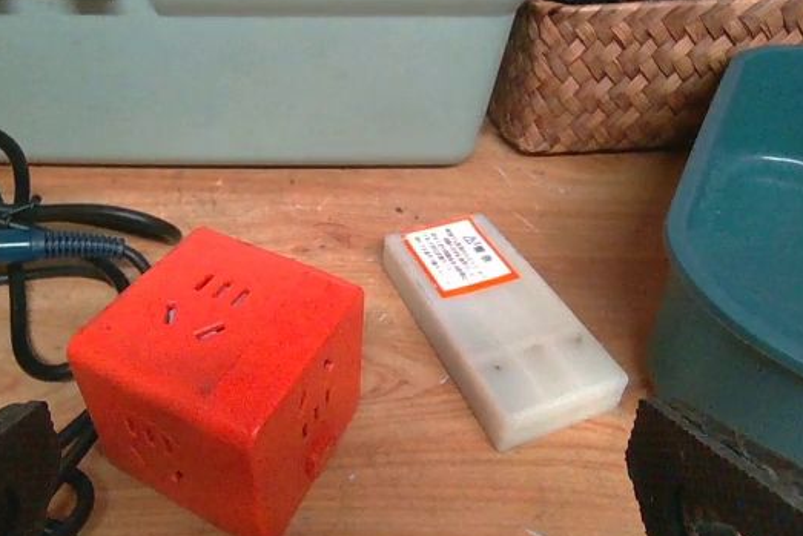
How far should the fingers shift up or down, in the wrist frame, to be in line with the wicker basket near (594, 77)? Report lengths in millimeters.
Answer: Up by 5 mm
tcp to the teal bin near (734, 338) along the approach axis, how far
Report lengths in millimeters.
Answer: 57 mm
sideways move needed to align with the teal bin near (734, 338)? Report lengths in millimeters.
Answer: Right by 104 mm
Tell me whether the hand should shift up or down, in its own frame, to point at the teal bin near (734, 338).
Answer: Down
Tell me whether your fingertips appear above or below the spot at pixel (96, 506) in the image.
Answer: Above
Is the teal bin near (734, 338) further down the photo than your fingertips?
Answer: No
